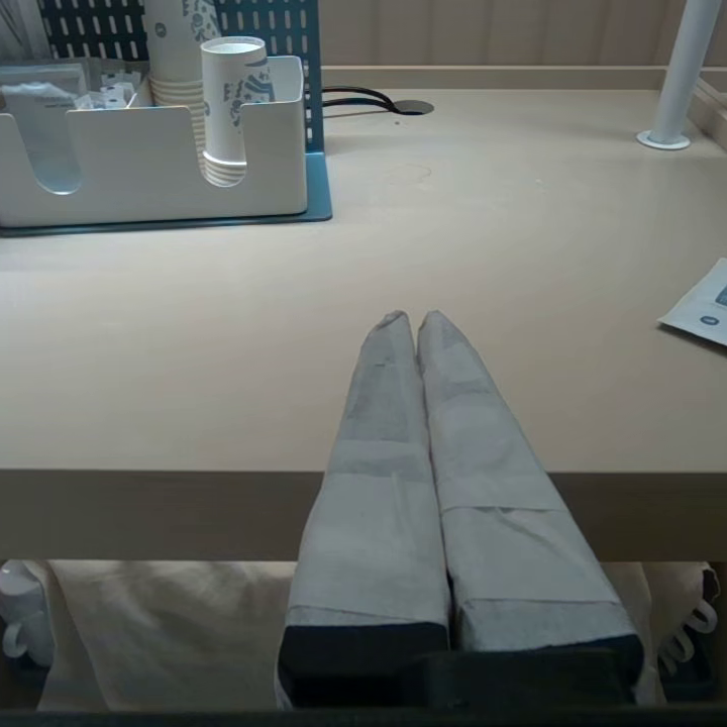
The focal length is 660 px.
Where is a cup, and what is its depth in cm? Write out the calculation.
Position in the image: (233, 57)
Endpoints: (204, 102), (275, 98)
Apparent size = sqrt((275 - 204)**2 + (102 - 98)**2) = 71 px
True size ~ 5.9 cm
Depth = focal length * true size / apparent size = 660 * 5.9 / 71 = 54.8 cm
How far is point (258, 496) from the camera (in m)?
0.386
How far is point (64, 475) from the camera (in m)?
0.378
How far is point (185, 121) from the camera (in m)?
0.538
